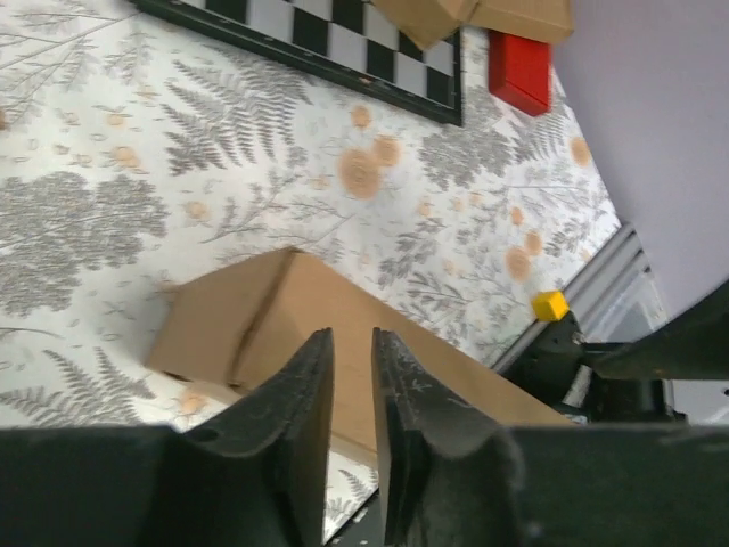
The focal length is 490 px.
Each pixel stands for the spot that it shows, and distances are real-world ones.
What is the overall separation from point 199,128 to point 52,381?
0.200 meters

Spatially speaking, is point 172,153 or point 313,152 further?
point 313,152

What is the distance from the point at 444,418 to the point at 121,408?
0.296 metres

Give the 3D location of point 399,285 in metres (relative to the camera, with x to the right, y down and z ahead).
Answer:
(0.032, 0.011, 0.453)

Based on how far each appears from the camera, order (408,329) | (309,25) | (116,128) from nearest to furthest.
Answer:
(408,329) → (116,128) → (309,25)

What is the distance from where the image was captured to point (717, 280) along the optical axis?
0.663 metres

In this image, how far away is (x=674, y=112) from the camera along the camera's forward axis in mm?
597

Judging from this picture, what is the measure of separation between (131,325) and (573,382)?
38.6cm

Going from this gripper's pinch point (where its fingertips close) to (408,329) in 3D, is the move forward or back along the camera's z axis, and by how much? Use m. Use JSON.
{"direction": "forward", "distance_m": 0.067}

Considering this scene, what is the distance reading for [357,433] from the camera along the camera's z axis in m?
0.188

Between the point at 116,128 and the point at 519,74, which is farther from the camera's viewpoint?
the point at 519,74

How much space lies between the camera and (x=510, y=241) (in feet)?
1.798

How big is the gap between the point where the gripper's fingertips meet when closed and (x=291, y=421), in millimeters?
71

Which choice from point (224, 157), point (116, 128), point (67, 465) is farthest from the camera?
point (224, 157)

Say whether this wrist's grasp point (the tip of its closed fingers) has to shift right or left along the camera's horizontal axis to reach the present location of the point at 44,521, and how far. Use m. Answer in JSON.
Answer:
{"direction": "left", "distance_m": 0.016}

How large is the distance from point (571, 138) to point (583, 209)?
9.5cm

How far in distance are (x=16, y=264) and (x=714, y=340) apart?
1.230ft

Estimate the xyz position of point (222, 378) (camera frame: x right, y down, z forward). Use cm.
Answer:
(-5.1, 3.8, 17.5)

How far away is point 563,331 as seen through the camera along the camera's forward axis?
561 mm

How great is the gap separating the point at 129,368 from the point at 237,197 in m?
0.145

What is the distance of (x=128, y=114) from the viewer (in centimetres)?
33.9

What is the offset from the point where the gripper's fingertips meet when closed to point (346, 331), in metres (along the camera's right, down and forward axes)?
(-0.004, 0.003, 0.049)

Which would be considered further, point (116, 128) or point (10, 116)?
point (116, 128)

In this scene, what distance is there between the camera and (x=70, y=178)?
31.4cm

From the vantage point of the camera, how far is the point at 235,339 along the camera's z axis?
18.4 centimetres

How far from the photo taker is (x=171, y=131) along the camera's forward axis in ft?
1.163

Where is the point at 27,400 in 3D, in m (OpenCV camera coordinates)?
(-0.199, 0.075, 0.285)
